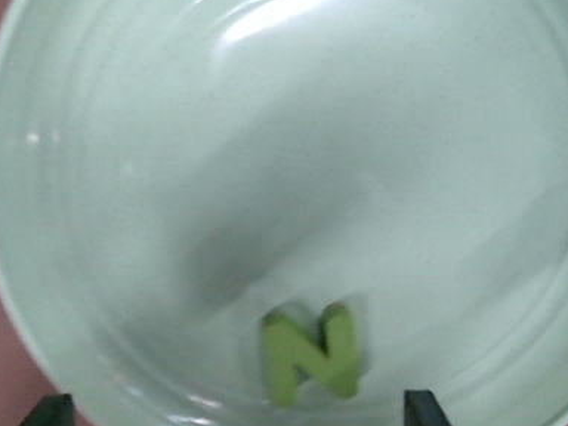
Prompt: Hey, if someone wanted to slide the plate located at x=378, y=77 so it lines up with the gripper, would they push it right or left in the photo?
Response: Left.

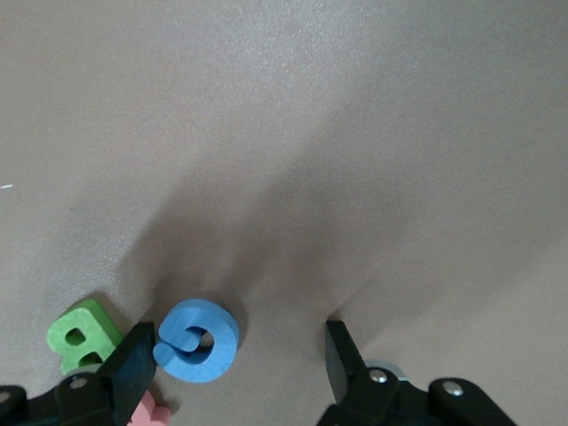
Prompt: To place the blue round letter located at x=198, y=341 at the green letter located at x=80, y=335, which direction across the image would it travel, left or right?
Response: Left.

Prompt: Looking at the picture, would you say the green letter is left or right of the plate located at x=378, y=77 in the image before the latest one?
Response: Left.

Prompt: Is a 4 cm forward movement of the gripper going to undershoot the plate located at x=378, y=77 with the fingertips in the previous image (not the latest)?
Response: Nope.

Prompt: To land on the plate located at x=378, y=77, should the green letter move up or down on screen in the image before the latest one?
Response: Up.

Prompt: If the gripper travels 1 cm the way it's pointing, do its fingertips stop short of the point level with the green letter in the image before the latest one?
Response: Yep.

